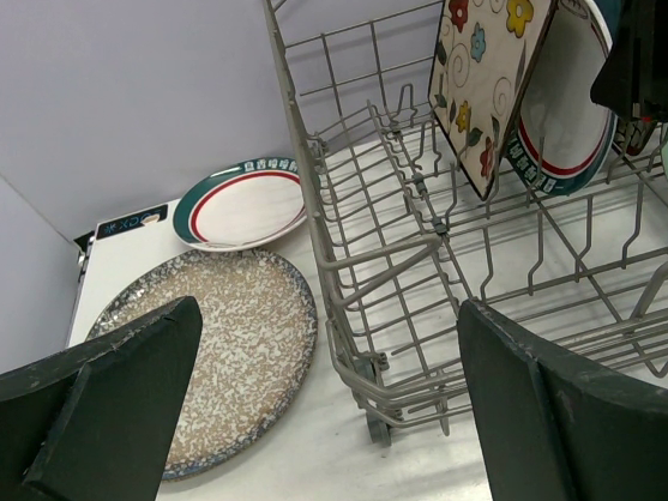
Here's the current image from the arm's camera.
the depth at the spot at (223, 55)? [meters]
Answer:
Around 0.57 m.
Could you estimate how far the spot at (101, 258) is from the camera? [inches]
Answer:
Around 26 in.
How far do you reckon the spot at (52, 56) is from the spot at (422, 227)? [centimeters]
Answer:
Around 46 cm.
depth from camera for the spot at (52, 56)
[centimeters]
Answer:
Around 53 cm.
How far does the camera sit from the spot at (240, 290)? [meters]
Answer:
Around 0.55 m.
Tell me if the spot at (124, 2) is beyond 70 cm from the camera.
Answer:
No.
